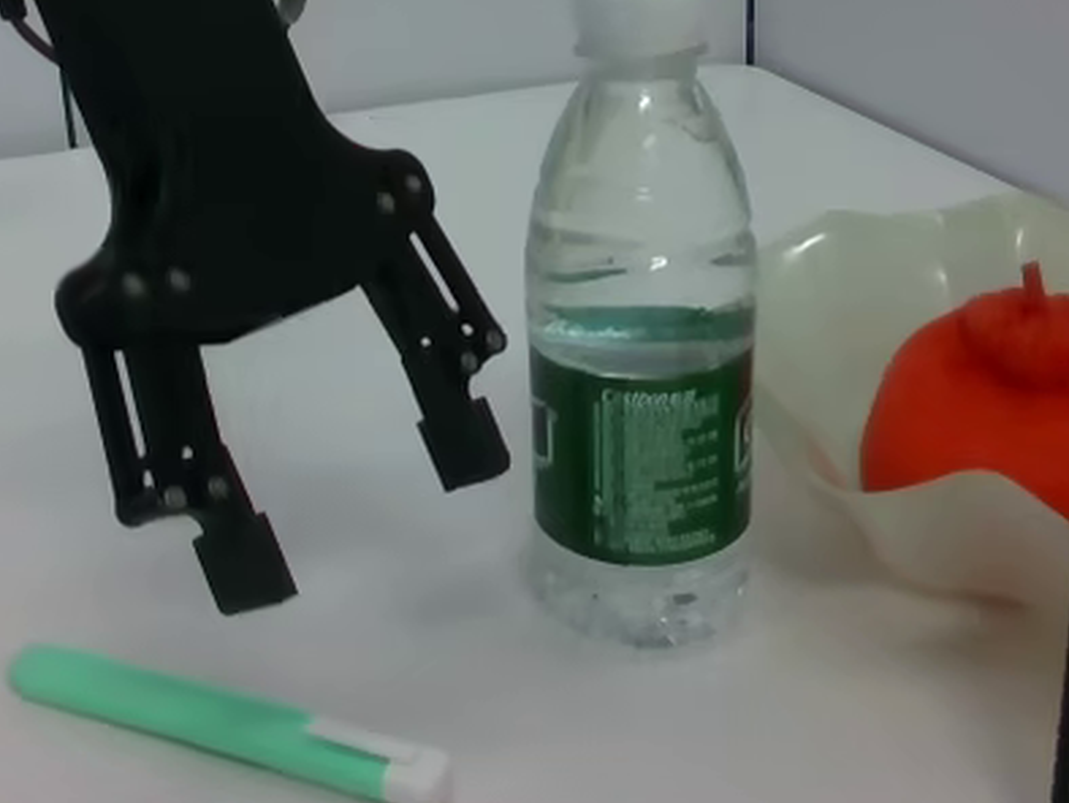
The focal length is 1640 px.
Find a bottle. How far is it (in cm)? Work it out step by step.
Location: (644, 326)
Edge pixels: (525, 305), (755, 305)
Size in the image = 755 − 525 = 230 px
Real size ≈ 5.9 cm
Distance from the camera = focal length × real size / size in the image = 1640 × 5.9 / 230 = 42.1 cm
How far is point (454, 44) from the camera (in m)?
0.927
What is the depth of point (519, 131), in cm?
87.0
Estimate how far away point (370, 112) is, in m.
0.911
